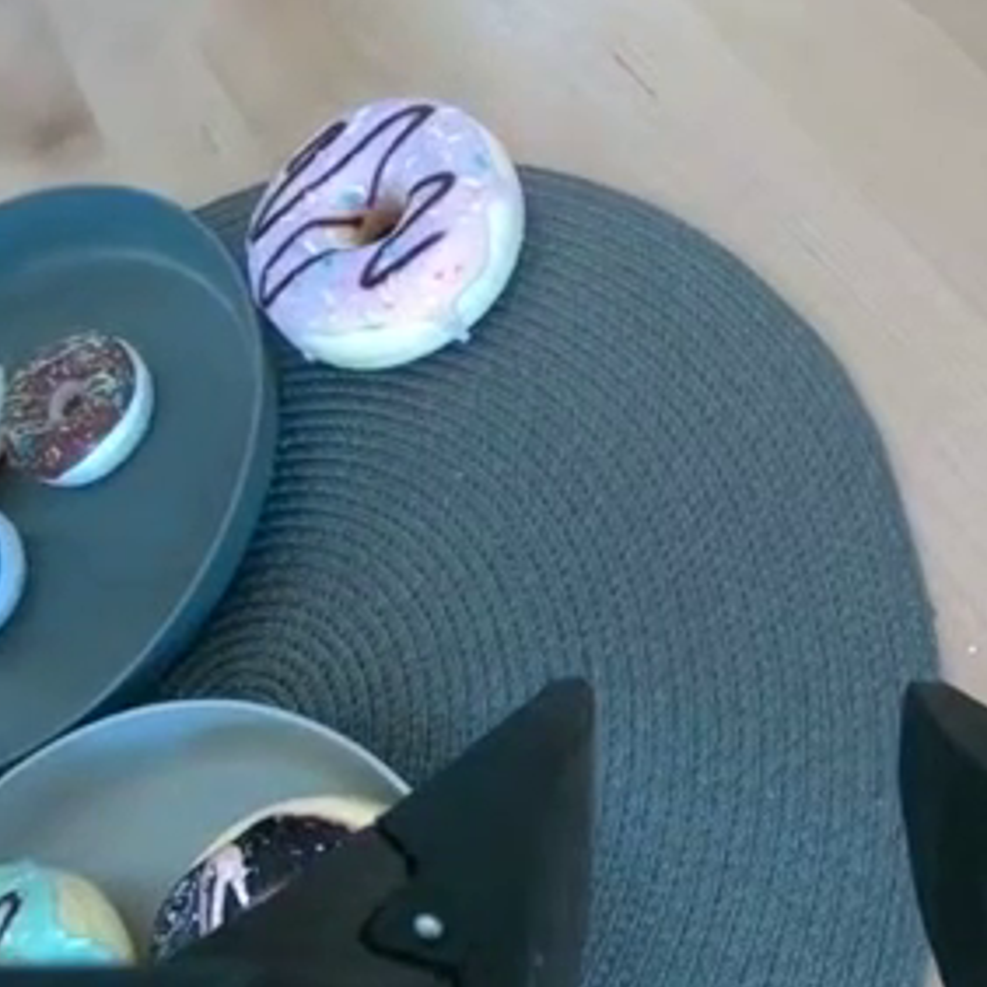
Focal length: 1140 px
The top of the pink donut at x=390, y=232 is 3.2 cm above the work surface.
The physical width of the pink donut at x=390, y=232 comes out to 8.1 cm.
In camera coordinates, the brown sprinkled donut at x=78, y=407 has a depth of 34.0 cm.
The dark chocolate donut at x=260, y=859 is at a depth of 25.4 cm.
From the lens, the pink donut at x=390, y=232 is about 31.3 cm away.
